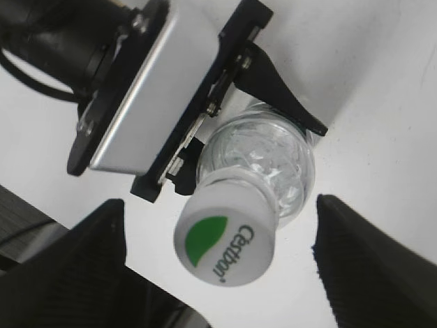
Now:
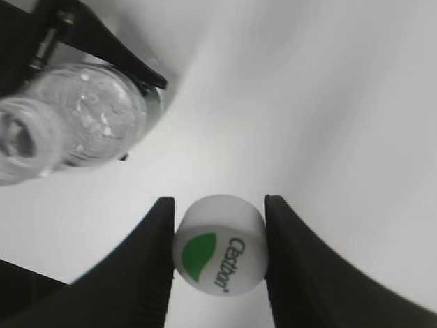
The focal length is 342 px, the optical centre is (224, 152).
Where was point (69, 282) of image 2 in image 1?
[185, 302]
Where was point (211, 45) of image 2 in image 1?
[373, 87]
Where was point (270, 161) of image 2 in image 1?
[423, 221]
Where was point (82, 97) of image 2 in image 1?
[269, 158]
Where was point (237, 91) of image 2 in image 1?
[396, 139]
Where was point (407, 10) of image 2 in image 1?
out of view
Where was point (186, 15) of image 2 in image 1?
[349, 53]
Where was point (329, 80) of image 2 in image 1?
out of view
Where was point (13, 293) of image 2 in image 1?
[124, 290]
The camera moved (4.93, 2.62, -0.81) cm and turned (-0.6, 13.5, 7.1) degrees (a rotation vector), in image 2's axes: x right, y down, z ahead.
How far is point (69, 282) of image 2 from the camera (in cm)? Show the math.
In image 1: (185, 302)
Lens distortion: small
With the camera's turn undone = (185, 302) rotated by (0.6, -13.5, -7.1) degrees = (120, 314)
Shift in x = 120 - 69 = 51 px
Pixels from centre = 120 - 224 = -104 px
Depth = (focal length · move right - pixels from centre · move ahead) / shift = (342 · 4.93 - (-104) · (-0.81)) / 51 = (1686.06 - 84.24) / 51 = 1601.82 / 51 = 31.4 cm
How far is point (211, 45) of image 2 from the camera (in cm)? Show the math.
In image 1: (373, 87)
Lens distortion: small
With the camera's turn undone = (373, 87) rotated by (0.6, -13.5, -7.1) degrees = (276, 76)
Shift in x = 276 - 211 = 65 px
Pixels from centre = 276 - 224 = 52 px
Depth = (focal length · move right - pixels from centre · move ahead) / shift = (342 · 4.93 - 52 · (-0.81)) / 65 = (1686.06 - (-42.12)) / 65 = 1728.18 / 65 = 26.6 cm
